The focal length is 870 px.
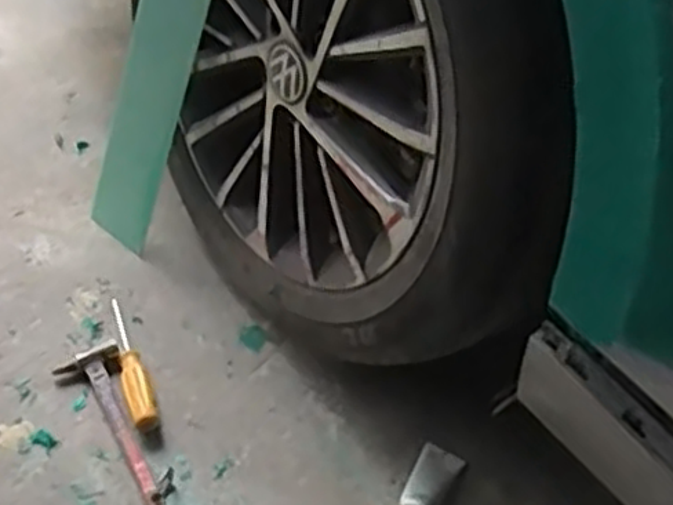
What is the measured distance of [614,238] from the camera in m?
0.627

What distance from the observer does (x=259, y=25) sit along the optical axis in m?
0.933

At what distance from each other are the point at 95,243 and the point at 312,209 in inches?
13.16

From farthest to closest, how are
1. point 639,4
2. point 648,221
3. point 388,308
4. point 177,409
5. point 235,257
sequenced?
point 235,257 → point 177,409 → point 388,308 → point 648,221 → point 639,4

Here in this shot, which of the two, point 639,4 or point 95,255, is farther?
point 95,255

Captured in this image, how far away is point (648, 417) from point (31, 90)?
100.0 centimetres

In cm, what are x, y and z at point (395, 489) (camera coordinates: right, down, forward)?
(5.9, 25.1, 95.2)

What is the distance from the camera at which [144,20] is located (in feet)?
3.362

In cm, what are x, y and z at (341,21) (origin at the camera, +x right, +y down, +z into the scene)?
(0.2, -20.8, 79.9)

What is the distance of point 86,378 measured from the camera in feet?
3.116

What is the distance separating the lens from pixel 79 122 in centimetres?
125.6

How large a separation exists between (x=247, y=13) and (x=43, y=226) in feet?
1.347

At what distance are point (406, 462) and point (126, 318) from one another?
362mm

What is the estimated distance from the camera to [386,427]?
1006 millimetres

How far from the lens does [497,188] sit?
71.1cm

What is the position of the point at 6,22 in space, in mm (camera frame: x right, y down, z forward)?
(-545, -382, 1381)

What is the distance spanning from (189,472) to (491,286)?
37.6 cm

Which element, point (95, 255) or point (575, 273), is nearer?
point (575, 273)

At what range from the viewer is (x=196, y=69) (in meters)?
0.993

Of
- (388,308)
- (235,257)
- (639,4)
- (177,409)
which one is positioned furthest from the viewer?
(235,257)

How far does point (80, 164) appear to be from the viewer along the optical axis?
120.3cm

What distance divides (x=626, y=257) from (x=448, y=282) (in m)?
0.172

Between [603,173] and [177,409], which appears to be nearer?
[603,173]
